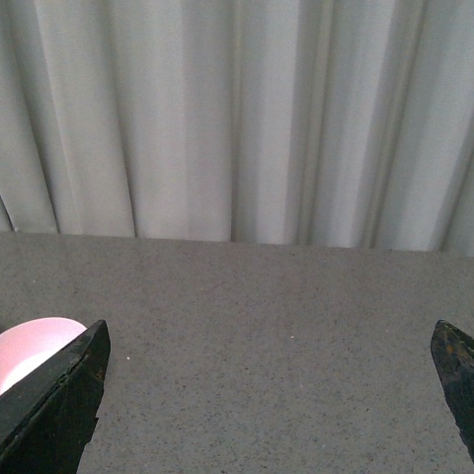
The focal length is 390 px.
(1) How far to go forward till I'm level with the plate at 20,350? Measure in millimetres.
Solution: 252 millimetres
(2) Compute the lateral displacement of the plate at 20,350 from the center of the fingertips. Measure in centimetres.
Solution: left: 25.3 centimetres
